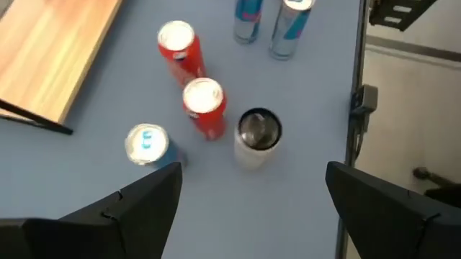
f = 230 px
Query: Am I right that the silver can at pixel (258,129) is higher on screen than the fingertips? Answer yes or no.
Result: Yes
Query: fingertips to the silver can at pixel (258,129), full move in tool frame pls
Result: Right 2.0 centimeters / down 3.9 centimeters / forward 17.2 centimeters
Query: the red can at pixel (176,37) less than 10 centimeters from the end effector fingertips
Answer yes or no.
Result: No
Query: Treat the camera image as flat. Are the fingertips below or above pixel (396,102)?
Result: Below
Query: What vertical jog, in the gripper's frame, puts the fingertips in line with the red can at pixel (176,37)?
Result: Up 7.0 centimeters
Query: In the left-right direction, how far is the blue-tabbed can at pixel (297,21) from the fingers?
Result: Right 9.5 centimeters
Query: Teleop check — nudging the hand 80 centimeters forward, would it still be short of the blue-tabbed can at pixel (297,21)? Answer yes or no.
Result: No
